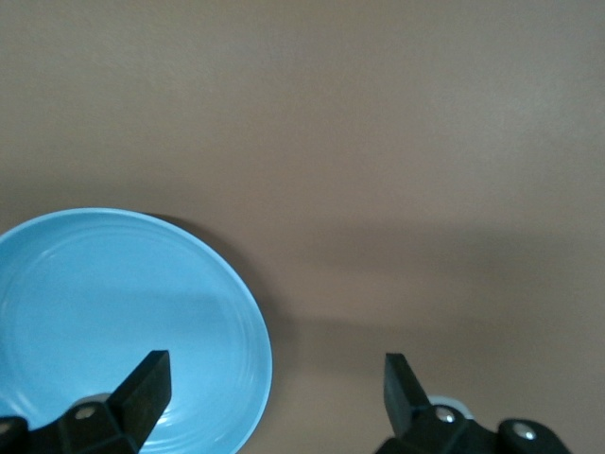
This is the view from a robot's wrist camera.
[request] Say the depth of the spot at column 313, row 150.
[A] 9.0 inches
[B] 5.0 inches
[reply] A
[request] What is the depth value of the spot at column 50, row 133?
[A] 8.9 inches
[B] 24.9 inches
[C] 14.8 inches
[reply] A
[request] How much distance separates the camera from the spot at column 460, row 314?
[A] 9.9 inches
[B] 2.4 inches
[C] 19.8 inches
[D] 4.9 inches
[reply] A
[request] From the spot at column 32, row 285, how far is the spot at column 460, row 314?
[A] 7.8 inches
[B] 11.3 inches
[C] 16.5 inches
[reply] B
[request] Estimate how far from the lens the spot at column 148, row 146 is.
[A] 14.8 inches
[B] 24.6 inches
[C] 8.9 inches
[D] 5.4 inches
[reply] C
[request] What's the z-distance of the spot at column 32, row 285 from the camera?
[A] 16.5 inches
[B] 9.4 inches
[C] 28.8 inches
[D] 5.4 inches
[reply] B
